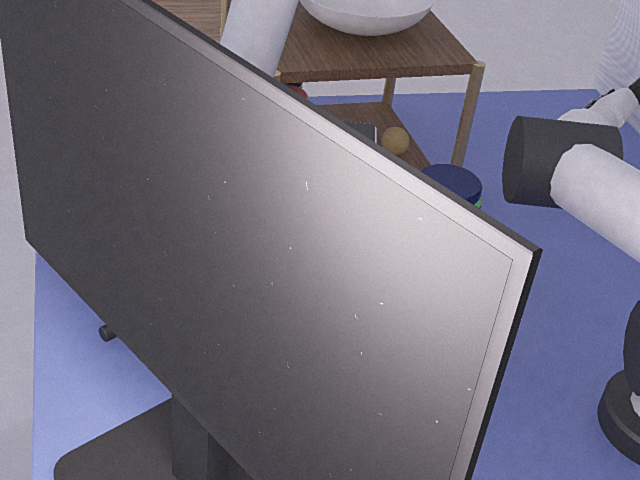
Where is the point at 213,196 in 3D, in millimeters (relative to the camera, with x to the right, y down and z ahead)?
(-71, -29, 603)

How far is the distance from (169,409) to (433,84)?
104.13 inches

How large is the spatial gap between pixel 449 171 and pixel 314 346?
553 mm

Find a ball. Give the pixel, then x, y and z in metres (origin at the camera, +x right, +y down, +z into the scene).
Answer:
(395, 140), at (0.112, -0.147, 1.332)

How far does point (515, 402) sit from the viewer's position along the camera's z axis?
997mm

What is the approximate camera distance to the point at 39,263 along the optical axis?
1.106 m

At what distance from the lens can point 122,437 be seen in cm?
89.2

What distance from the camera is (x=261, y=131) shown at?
0.534 m

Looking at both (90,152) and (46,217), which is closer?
(90,152)

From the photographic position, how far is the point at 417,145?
1392 millimetres

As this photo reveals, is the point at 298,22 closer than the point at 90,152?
No

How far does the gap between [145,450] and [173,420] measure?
0.088 metres

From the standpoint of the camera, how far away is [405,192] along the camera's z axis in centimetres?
45.7

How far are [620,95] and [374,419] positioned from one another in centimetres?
70.2

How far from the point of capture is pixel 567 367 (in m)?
1.049

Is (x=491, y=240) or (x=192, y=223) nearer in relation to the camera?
(x=491, y=240)

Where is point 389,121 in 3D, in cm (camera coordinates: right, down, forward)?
(11.2, -19.0, 144.4)

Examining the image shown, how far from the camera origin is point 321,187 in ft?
1.669
